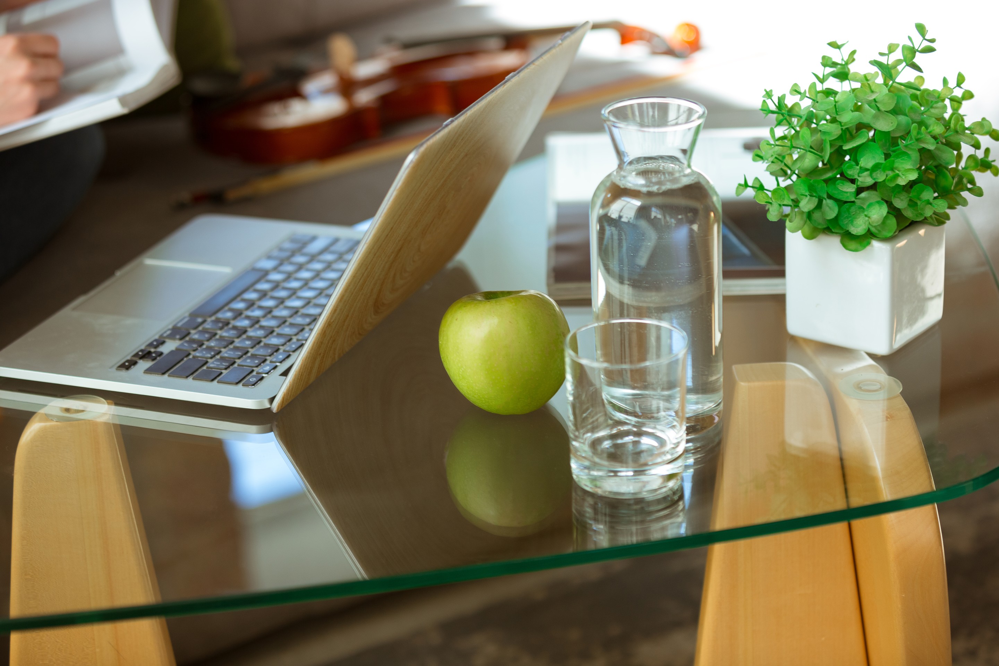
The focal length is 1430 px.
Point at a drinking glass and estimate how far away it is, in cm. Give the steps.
Position in the image: (628, 407)
Endpoints: (625, 318), (628, 496)
Apparent size = √((628 - 625)² + (496 - 318)²) = 178 px
True size ≈ 9.3 cm
Distance = focal length · true size / apparent size = 1430 · 9.3 / 178 = 74.7 cm
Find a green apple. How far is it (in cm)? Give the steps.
Position in the image: (504, 349)
Endpoints: (445, 314), (562, 382)
Apparent size = √((562 - 445)² + (382 - 314)²) = 135 px
True size ≈ 7.7 cm
Distance = focal length · true size / apparent size = 1430 · 7.7 / 135 = 81.6 cm
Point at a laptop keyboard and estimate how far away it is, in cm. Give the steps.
Position in the image: (251, 317)
Endpoints: (125, 372), (357, 244)
Apparent size = √((357 - 125)² + (372 - 244)²) = 265 px
True size ≈ 17.6 cm
Distance = focal length · true size / apparent size = 1430 · 17.6 / 265 = 95.0 cm
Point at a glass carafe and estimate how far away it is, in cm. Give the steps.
Position in the image: (662, 238)
Endpoints: (637, 100), (694, 429)
Apparent size = √((694 - 637)² + (429 - 100)²) = 334 px
True size ≈ 18.7 cm
Distance = focal length · true size / apparent size = 1430 · 18.7 / 334 = 80.1 cm
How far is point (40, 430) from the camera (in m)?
0.843
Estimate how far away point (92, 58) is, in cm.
116.8
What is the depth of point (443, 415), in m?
0.839
